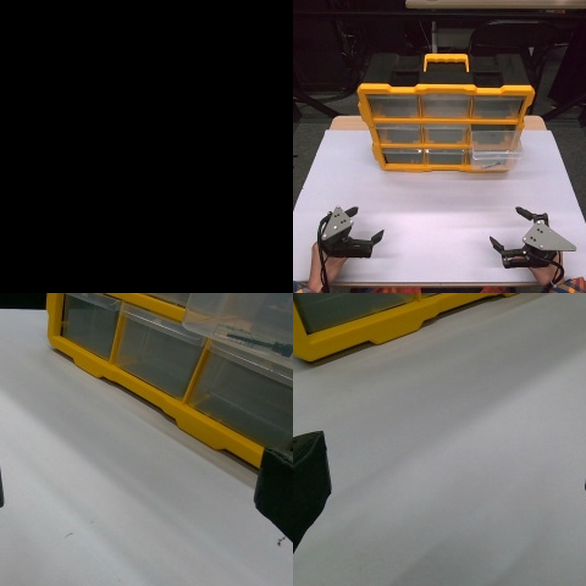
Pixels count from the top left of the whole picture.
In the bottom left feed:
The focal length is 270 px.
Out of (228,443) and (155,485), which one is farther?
(228,443)

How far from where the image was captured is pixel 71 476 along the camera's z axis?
0.686 feet

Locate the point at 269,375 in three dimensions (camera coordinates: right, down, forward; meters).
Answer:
(0.108, -0.057, 0.256)

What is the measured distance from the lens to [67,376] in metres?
0.358

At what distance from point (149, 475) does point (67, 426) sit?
0.097 meters

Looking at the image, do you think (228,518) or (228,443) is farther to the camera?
(228,443)

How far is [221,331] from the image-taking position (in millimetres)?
213

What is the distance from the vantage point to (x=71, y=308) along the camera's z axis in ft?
1.258

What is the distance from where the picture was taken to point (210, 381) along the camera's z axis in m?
0.296

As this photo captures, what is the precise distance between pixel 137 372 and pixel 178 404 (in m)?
0.074

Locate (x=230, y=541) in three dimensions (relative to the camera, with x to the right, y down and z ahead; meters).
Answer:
(0.060, 0.075, 0.206)

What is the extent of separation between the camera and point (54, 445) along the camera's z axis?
9.20 inches

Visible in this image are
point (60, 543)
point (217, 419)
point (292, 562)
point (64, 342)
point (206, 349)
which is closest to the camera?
point (60, 543)

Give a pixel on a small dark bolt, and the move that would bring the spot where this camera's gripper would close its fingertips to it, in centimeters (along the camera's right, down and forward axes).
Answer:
[260, 343], offset (8.9, -7.5, 9.1)

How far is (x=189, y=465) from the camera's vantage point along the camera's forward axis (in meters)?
0.269

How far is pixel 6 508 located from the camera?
0.549 ft

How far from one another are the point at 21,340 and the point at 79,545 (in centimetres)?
39.3

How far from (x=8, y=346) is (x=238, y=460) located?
0.367m
